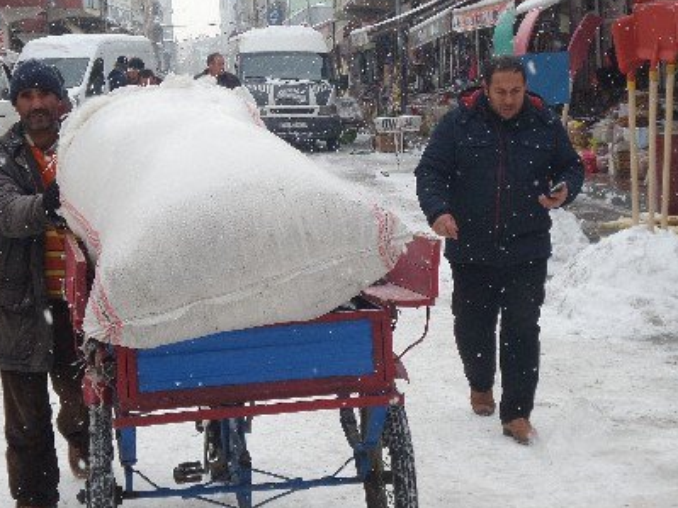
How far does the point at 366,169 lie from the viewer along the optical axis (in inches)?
1083

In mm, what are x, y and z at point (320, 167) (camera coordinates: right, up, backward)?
(-55, 253, -4348)

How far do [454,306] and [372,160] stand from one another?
2374cm

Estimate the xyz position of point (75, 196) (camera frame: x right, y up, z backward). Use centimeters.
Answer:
(-83, 18, -464)

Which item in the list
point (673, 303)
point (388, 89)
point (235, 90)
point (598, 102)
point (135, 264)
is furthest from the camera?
point (388, 89)

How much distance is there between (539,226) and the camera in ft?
22.0

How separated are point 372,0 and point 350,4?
1427 millimetres

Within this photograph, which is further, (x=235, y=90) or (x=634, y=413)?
(x=634, y=413)

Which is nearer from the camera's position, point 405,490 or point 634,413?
point 405,490

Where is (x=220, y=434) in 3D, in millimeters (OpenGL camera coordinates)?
(-432, -653, -5406)

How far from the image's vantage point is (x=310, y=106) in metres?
34.7

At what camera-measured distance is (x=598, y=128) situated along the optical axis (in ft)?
71.3

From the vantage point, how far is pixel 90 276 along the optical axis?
459cm

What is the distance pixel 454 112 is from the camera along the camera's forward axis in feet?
22.2

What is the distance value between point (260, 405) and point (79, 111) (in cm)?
131

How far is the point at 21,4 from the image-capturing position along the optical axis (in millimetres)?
57038

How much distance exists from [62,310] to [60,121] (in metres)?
0.70

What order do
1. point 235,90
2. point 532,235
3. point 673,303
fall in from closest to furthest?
1. point 235,90
2. point 532,235
3. point 673,303

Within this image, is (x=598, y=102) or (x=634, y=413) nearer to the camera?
(x=634, y=413)

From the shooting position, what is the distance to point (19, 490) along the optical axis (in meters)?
5.39

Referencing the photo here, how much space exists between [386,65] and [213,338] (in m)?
45.9

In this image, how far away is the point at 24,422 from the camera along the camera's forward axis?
5346 mm

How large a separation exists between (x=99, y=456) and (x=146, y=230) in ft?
2.88
